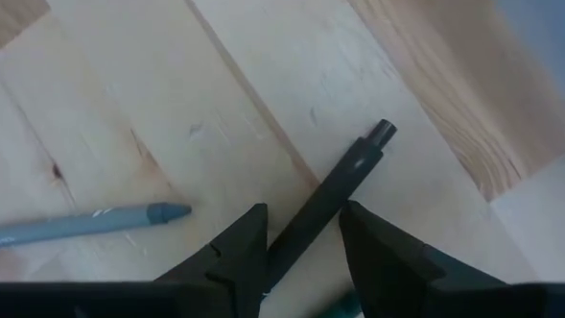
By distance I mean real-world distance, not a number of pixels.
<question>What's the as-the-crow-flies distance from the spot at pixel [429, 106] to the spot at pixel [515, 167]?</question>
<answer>0.032 m</answer>
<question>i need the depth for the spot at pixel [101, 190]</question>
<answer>0.095 m</answer>
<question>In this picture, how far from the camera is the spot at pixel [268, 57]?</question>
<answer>0.090 m</answer>
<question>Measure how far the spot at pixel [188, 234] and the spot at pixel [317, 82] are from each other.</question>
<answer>0.059 m</answer>
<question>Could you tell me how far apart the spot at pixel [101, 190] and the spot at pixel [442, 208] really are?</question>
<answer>0.104 m</answer>
